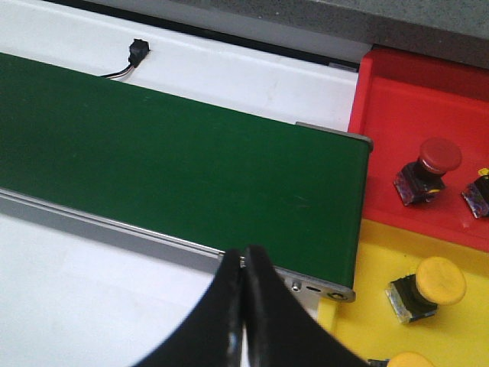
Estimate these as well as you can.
Is the gripper's left side, from the camera's view, the side facing the yellow-capped button at (440, 280)?
no
Because of the yellow-capped button at (440, 280), which side of the frame is the safe lane, right or left?
left
With scissors working down from the picture's top, which of the red-capped button at (440, 154) or the yellow-capped button at (440, 280) do they reach first?
the red-capped button
